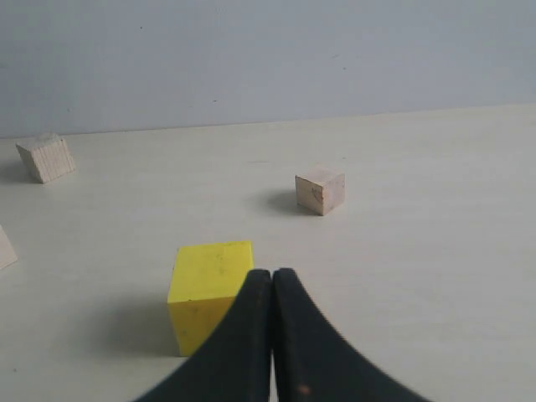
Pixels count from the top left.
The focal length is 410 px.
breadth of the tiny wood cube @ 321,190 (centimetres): 5
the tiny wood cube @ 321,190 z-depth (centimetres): 44
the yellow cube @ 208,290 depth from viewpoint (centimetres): 29
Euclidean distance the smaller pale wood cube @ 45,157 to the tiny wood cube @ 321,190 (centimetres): 38
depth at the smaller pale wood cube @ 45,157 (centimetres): 57
